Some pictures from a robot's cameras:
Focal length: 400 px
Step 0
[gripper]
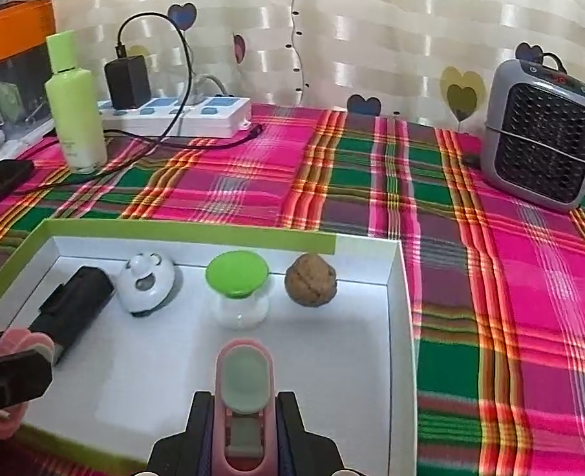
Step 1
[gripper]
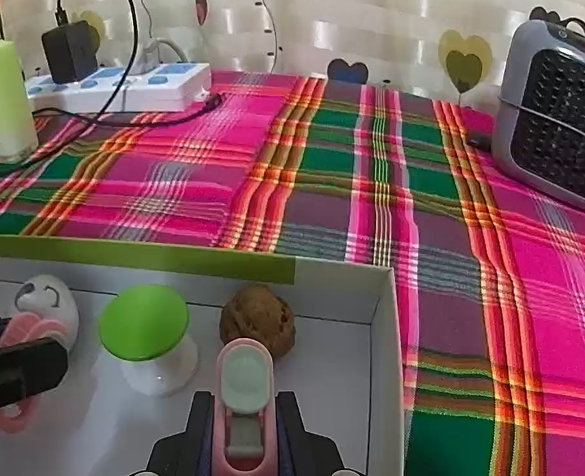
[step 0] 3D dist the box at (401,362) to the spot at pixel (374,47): 42.9 centimetres
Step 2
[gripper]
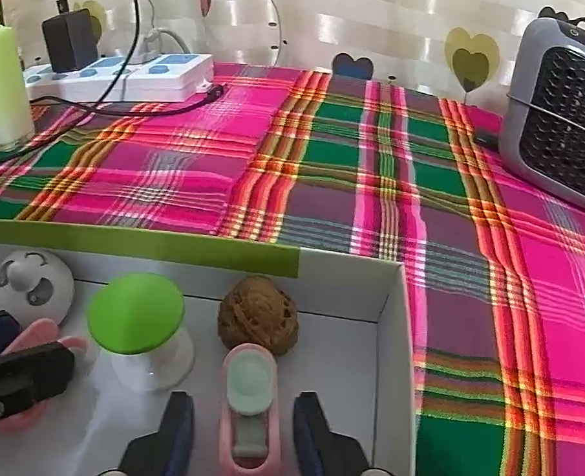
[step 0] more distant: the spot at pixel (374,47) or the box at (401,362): the spot at pixel (374,47)
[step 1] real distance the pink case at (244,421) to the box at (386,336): 6.3 centimetres
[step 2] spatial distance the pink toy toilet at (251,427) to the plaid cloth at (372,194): 16.2 centimetres
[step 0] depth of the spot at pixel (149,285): 21.3 centimetres
